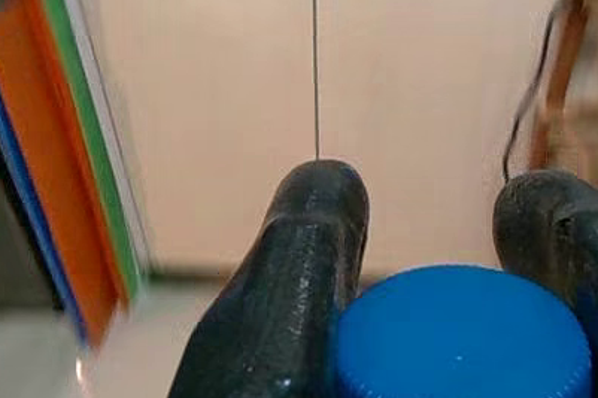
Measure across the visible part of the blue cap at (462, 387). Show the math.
Physical size ≈ 2.6 cm
Edges: (337, 387), (589, 387)
Apparent size = 589 − 337 = 252 px
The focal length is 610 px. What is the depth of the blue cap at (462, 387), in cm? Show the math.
Distance = focal length × physical size ÷ apparent size = 610 × 2.6 ÷ 252 = 6.3 cm
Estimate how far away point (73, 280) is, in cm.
84.3
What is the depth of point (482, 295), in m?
0.07
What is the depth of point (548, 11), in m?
0.69
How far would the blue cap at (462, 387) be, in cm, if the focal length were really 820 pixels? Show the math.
Distance = focal length × physical size ÷ apparent size = 820 × 2.6 ÷ 252 = 8.5 cm
